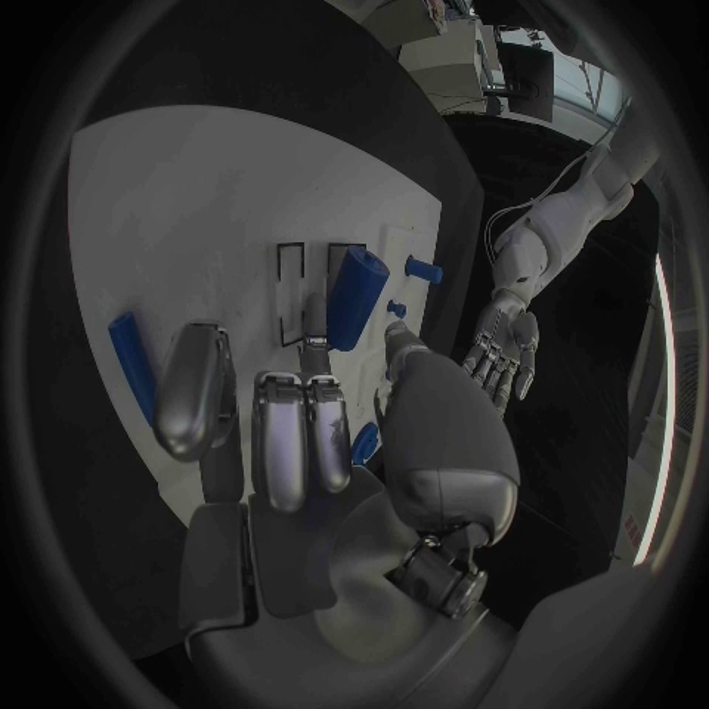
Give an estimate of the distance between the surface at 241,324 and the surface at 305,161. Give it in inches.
approx. 3.8 in

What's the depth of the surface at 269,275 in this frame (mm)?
approx. 119 mm

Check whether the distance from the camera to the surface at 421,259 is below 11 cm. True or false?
false

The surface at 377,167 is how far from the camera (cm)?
approx. 15.5 cm

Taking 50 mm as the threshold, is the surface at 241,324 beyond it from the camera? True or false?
true

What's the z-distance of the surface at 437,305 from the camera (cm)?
approx. 38.8 cm

